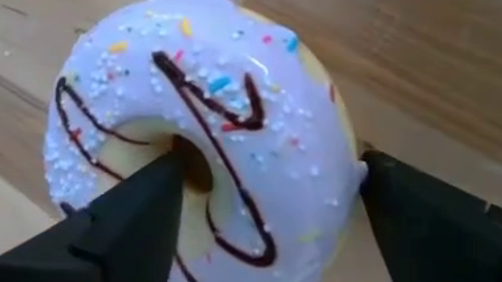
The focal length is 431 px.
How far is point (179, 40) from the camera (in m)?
0.08
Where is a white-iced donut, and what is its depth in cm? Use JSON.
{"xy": [206, 154], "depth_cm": 8.8}
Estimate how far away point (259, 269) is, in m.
0.09
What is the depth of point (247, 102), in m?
0.08
